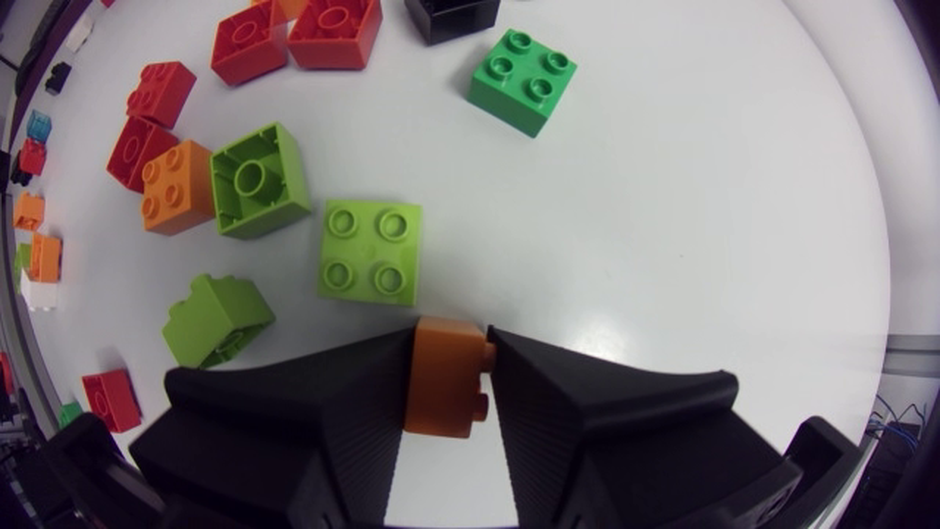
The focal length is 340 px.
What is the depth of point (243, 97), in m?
0.121
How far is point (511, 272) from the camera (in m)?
0.120
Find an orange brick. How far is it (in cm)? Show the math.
Pixel: (445, 375)
Edge pixels: (410, 373), (480, 383)
Apparent size = sqrt((480 - 410)**2 + (383 - 373)**2) = 71 px
Real size ~ 1.9 cm
Depth = focal length * real size / apparent size = 340 * 1.9 / 71 = 9.1 cm
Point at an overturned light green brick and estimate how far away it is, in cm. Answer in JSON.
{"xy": [260, 178], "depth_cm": 10.6}
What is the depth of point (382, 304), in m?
0.117
